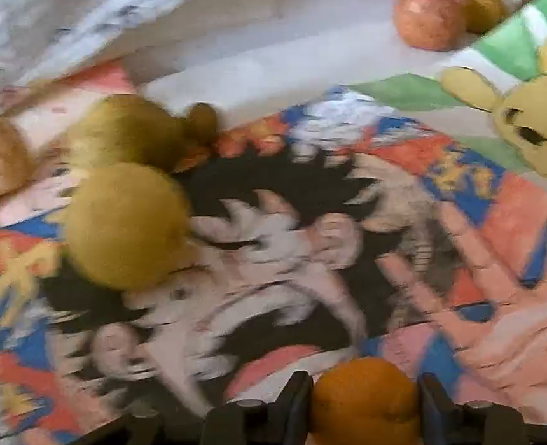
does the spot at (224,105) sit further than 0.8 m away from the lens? No
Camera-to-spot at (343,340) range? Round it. 0.19 m
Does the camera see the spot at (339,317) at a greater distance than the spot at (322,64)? No
